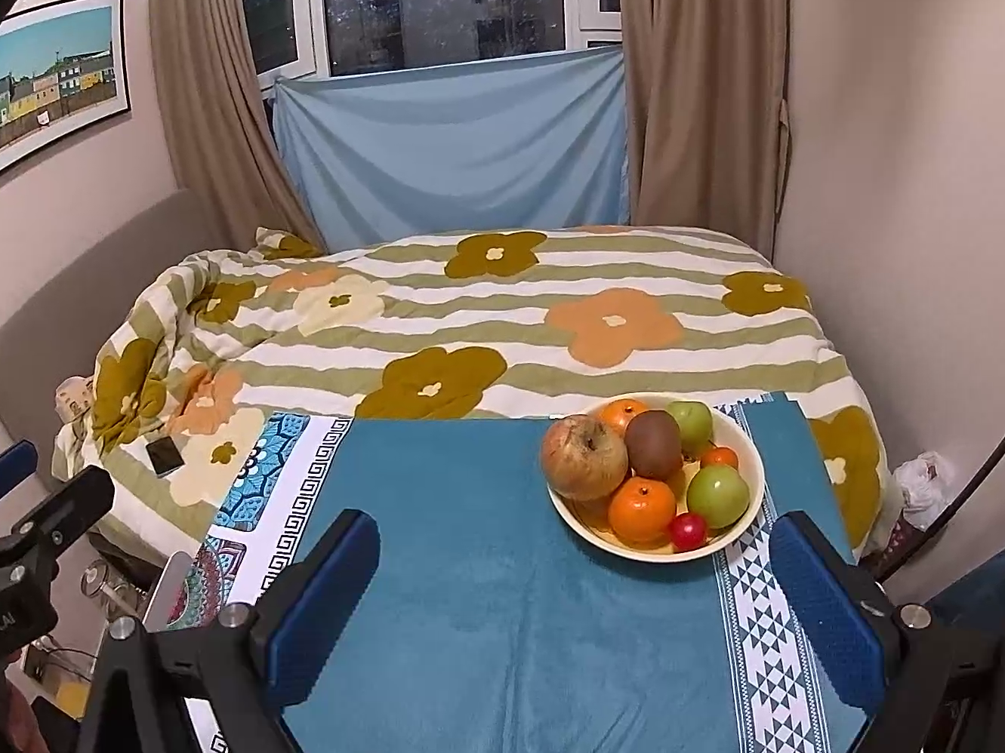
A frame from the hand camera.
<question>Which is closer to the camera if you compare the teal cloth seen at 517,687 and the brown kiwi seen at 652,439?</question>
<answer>Looks like the teal cloth.</answer>
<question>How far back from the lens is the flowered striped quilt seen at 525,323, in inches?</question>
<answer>39.0 inches.</answer>
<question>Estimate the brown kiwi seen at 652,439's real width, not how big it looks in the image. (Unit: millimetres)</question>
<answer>Around 45 millimetres across.</answer>
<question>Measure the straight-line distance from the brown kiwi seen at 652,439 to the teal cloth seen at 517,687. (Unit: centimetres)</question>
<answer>It's about 22.9 centimetres.</answer>
